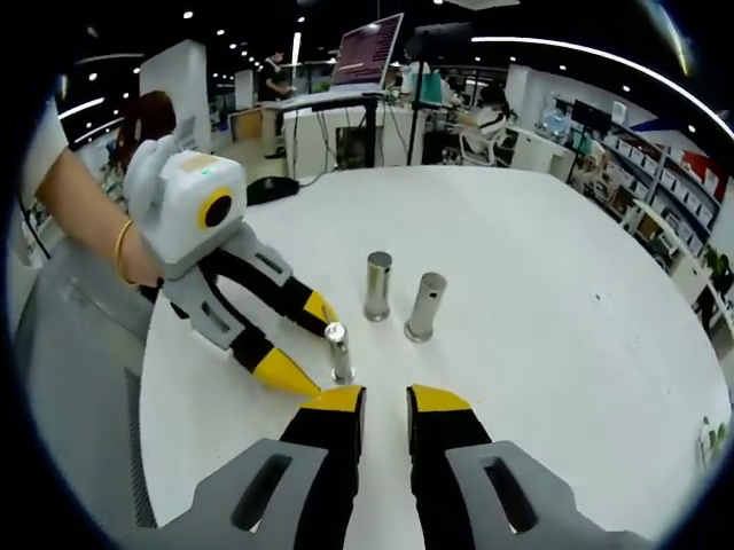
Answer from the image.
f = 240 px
<question>How far does pixel (234, 100) lie from the point of view of this shot (mm)? Reply in plain English.</question>
<answer>It's about 3159 mm away.</answer>
<question>How far does pixel (568, 411) lie from the point of view of this shot (mm)? Reply in plain English.</question>
<answer>It's about 148 mm away.</answer>
<question>How far does pixel (377, 345) lie from the point of view of this shot (mm)? Reply in plain English.</question>
<answer>It's about 204 mm away.</answer>
<question>How far does pixel (362, 172) lie from the point of view of this shot (mm)? Reply in plain English.</question>
<answer>It's about 493 mm away.</answer>
<question>How far does pixel (524, 138) lie from the point of view of this shot (mm)? Reply in plain English.</question>
<answer>It's about 2448 mm away.</answer>
<question>How far does pixel (414, 119) lie from the point of view of this shot (mm)? Reply in plain English.</question>
<answer>It's about 1549 mm away.</answer>
<question>camera to pixel (215, 249) distance pls
Give it in mm. Reply in plain English.</question>
<answer>Close to 147 mm.</answer>
